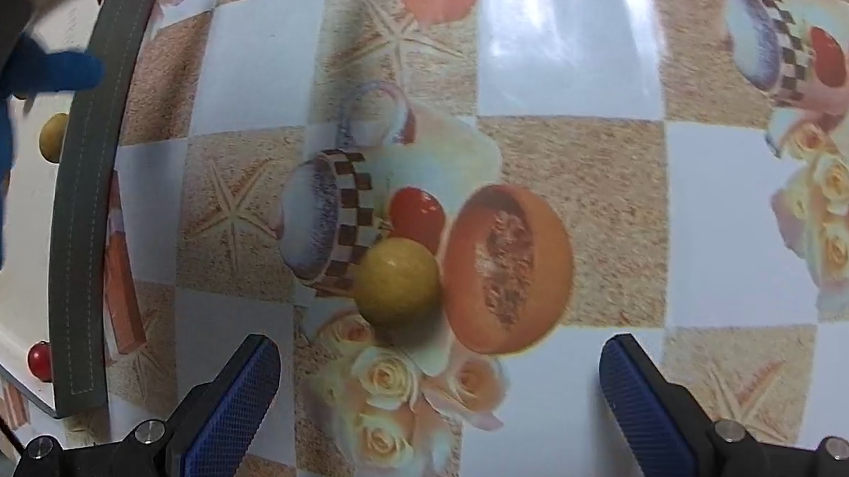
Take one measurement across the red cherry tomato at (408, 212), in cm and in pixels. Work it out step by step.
True size ≈ 2.0 cm
Endpoints: (390, 204), (443, 228)
Size in the image = sqrt((443 - 390)^2 + (228 - 204)^2) = 58 px
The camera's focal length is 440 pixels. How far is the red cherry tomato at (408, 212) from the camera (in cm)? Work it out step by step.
Distance = focal length * true size / size in the image = 440 * 2.0 / 58 = 15.2 cm
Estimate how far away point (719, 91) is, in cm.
12.4
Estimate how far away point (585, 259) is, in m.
0.13
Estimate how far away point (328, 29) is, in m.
0.16
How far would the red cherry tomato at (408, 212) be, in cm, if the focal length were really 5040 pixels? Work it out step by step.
Distance = focal length * true size / size in the image = 5040 * 2.0 / 58 = 173.8 cm
